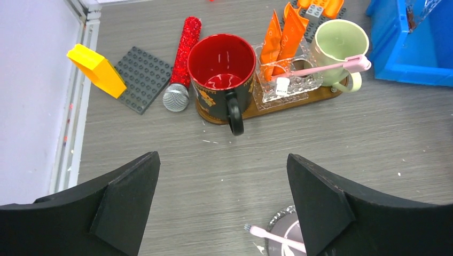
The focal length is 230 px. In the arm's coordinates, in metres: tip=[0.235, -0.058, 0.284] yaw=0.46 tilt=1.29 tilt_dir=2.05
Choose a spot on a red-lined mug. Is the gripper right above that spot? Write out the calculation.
Red-lined mug: at (222, 58)
Spot straight below the gripper: (232, 203)
Offset right in the image ~ -0.013 m
Offset up in the image ~ 0.237 m
Image right, in the arm's axes = (cos(yaw), sin(yaw)) = (cos(0.46), sin(0.46)) = (0.896, 0.444)
Image up, in the arm's axes = (-sin(yaw), cos(yaw)) = (-0.444, 0.896)
Move = offset right * image right + offset up * image up = -0.013 * (0.896, 0.444) + 0.237 * (-0.444, 0.896) = (-0.117, 0.207) m
Goal = tip + move = (0.235, -0.058) + (-0.117, 0.207) = (0.118, 0.149) m
Distance to move = sqrt((-0.117)**2 + 0.207**2) = 0.238 m
Lined up (within 0.02 m)? 0.238 >= 0.02, so no
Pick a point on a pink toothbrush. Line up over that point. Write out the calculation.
Pink toothbrush: at (257, 231)
Spot straight below the gripper: (232, 203)
Offset right in the image ~ 0.031 m
Offset up in the image ~ -0.044 m
Image right, in the arm's axes = (cos(yaw), sin(yaw)) = (cos(0.46), sin(0.46)) = (0.896, 0.444)
Image up, in the arm's axes = (-sin(yaw), cos(yaw)) = (-0.444, 0.896)
Move = offset right * image right + offset up * image up = 0.031 * (0.896, 0.444) + (-0.044) * (-0.444, 0.896) = (0.047, -0.026) m
Goal = tip + move = (0.235, -0.058) + (0.047, -0.026) = (0.282, -0.084) m
Distance to move = sqrt(0.047**2 + (-0.026)**2) = 0.054 m
Already lined up (within 0.02 m)? 0.054 >= 0.02, so no
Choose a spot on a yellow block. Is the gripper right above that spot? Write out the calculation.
Yellow block: at (90, 61)
Spot straight below the gripper: (232, 203)
Offset right in the image ~ -0.241 m
Offset up in the image ~ 0.223 m
Image right, in the arm's axes = (cos(yaw), sin(yaw)) = (cos(0.46), sin(0.46)) = (0.896, 0.444)
Image up, in the arm's axes = (-sin(yaw), cos(yaw)) = (-0.444, 0.896)
Move = offset right * image right + offset up * image up = -0.241 * (0.896, 0.444) + 0.223 * (-0.444, 0.896) = (-0.315, 0.093) m
Goal = tip + move = (0.235, -0.058) + (-0.315, 0.093) = (-0.080, 0.035) m
Distance to move = sqrt((-0.315)**2 + 0.093**2) = 0.328 m
Lined up (within 0.02 m)? 0.328 >= 0.02, so no
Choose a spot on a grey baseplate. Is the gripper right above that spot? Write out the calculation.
Grey baseplate: at (143, 70)
Spot straight below the gripper: (232, 203)
Offset right in the image ~ -0.191 m
Offset up in the image ~ 0.275 m
Image right, in the arm's axes = (cos(yaw), sin(yaw)) = (cos(0.46), sin(0.46)) = (0.896, 0.444)
Image up, in the arm's axes = (-sin(yaw), cos(yaw)) = (-0.444, 0.896)
Move = offset right * image right + offset up * image up = -0.191 * (0.896, 0.444) + 0.275 * (-0.444, 0.896) = (-0.293, 0.162) m
Goal = tip + move = (0.235, -0.058) + (-0.293, 0.162) = (-0.058, 0.104) m
Distance to move = sqrt((-0.293)**2 + 0.162**2) = 0.335 m
Lined up (within 0.02 m)? 0.335 >= 0.02, so no
